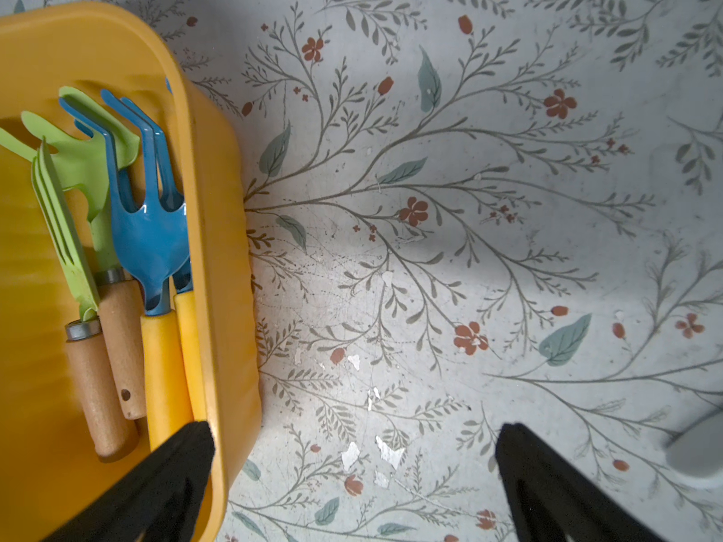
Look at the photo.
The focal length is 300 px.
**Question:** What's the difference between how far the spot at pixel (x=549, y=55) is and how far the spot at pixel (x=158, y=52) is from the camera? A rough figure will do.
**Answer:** 40 mm.

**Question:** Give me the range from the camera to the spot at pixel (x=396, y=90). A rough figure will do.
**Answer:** 177 mm.

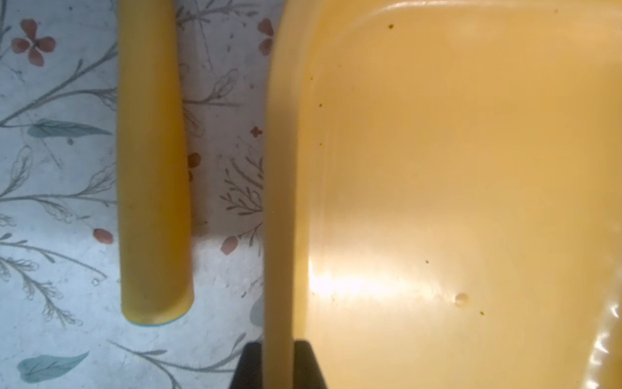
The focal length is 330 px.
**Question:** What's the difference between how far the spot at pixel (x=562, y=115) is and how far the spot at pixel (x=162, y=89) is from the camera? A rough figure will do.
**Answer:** 34 mm.

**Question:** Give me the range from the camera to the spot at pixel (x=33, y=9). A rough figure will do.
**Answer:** 97 mm.

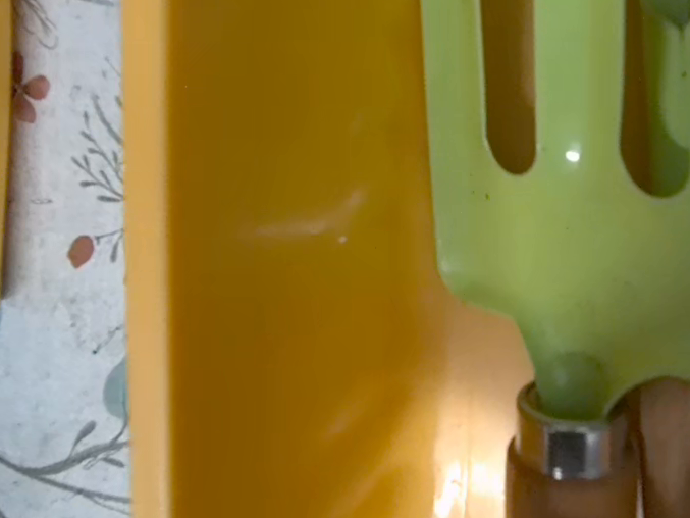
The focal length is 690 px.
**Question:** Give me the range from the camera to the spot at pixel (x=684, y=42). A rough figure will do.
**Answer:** 88 mm.

